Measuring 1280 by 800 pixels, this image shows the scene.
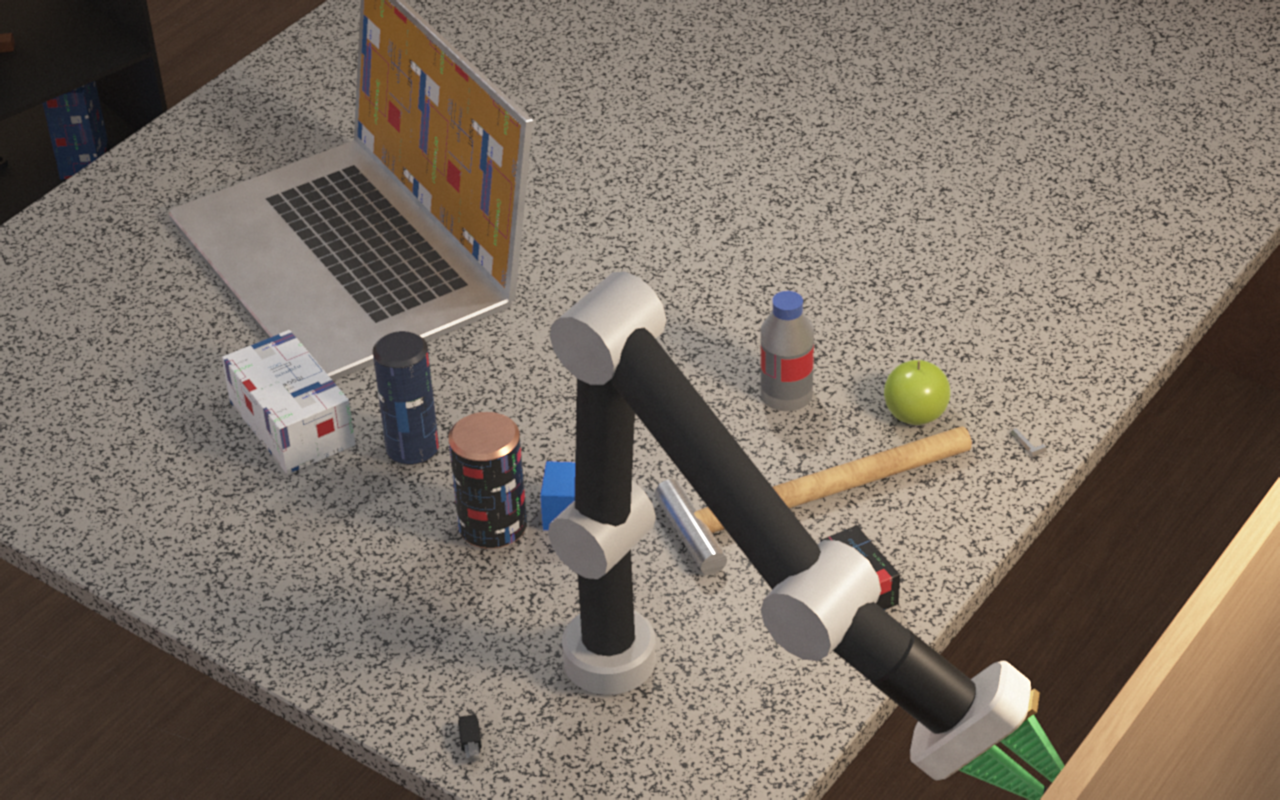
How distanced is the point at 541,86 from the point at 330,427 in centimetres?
66.4

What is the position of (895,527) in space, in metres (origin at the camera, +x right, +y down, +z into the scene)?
(0.242, 0.121, 2.313)

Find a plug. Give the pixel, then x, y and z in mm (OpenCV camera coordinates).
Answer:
(470, 737), at (-147, 293, 2117)

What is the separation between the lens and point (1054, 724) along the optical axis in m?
2.925

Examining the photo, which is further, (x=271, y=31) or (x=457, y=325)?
(x=271, y=31)

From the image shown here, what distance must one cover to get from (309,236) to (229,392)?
0.266 meters

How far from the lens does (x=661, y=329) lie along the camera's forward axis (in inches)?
76.04

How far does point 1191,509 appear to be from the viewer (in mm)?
3193

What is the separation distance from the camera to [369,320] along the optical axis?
2551 millimetres

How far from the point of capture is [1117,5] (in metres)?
2.981

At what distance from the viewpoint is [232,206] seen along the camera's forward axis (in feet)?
8.886

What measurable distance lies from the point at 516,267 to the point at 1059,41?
0.792m

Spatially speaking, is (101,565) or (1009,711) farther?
(101,565)

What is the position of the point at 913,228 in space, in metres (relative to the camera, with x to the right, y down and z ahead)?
(0.298, -0.187, 2.660)

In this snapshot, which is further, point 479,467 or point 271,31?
point 271,31

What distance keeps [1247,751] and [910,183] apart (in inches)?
34.23

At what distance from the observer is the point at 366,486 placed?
237.9 cm

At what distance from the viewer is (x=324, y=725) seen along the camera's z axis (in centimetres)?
215.4

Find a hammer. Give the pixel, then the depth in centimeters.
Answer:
(803, 490), 232.4 centimeters
